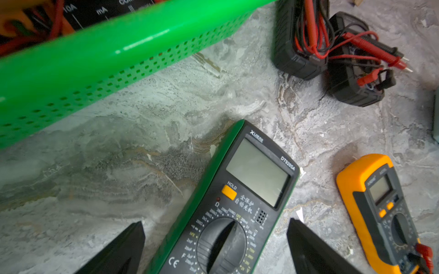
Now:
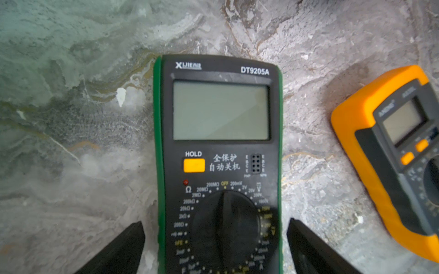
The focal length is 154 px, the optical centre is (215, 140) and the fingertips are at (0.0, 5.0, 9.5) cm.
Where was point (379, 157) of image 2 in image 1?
[366, 210]
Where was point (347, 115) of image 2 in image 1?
[348, 180]
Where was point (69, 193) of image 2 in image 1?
[173, 217]
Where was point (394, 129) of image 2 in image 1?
[375, 193]
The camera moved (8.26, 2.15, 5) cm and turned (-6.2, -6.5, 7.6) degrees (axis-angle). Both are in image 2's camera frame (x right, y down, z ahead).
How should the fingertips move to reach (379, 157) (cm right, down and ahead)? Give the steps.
Same point in image 1: (366, 210)
Lens distortion: small
Without the rotation = (366, 210) rotated by (6.2, 6.5, -7.6) degrees = (406, 175)
Shift in x = 406 - 379 = 27 px
Pixels from centre = 406 - 215 = 191 px
Depth = (focal length * move right - pixels from centre * move ahead) / shift = (154 * 8.26 - 191 * 5) / 27 = (1272.04 - 955) / 27 = 317.04 / 27 = 11.7 cm
Right of the camera = (x - centre x) * depth / focal length = (379 - 215) * 11.7 / 154 = 12.5 cm
Down from the camera = (y - centre y) * depth / focal length = (157 - 140) * 11.7 / 154 = 1.3 cm
Offset = (right, down, depth) - fingertips = (12.5, 1.3, 11.7) - (0.0, 5.0, 9.5) = (12.5, -3.7, 2.2) cm
If I closed now, would that point be between the fingertips? no
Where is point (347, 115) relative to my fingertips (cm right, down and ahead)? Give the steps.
Same point in image 1: (348, 180)
Lens distortion: small
Without the rotation = (348, 180) rotated by (6.2, 6.5, -7.6) degrees = (383, 146)
Shift in x = 383 - 347 = 36 px
Pixels from centre = 383 - 215 = 168 px
Depth = (focal length * move right - pixels from centre * move ahead) / shift = (154 * 8.26 - 168 * 5) / 36 = (1272.04 - 840) / 36 = 432.04 / 36 = 12.0 cm
Right of the camera = (x - centre x) * depth / focal length = (347 - 215) * 12.0 / 154 = 10.3 cm
Down from the camera = (y - centre y) * depth / focal length = (115 - 140) * 12.0 / 154 = -1.9 cm
Offset = (right, down, depth) - fingertips = (10.3, -1.9, 12.0) - (0.0, 5.0, 9.5) = (10.3, -6.9, 2.5) cm
If I closed now, would that point be between the fingertips? no
